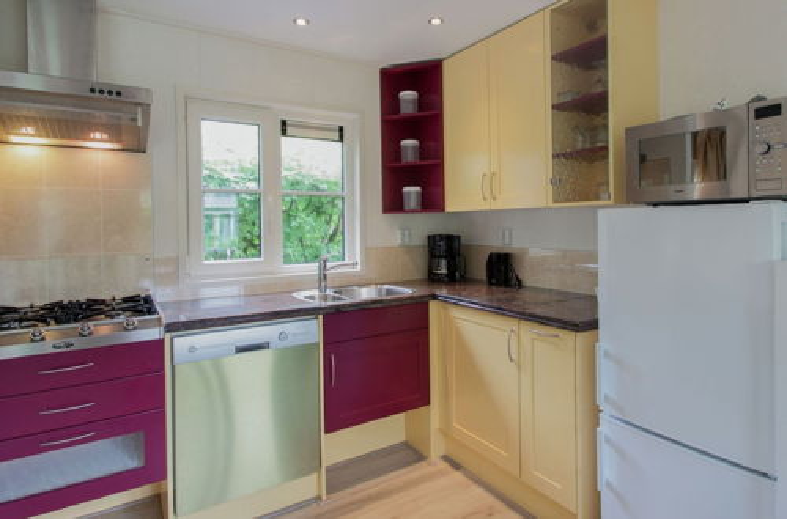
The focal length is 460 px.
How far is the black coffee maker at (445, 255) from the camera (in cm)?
300.6
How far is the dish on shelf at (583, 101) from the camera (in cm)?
202.7
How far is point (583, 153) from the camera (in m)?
2.047
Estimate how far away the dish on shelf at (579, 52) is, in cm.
202.7
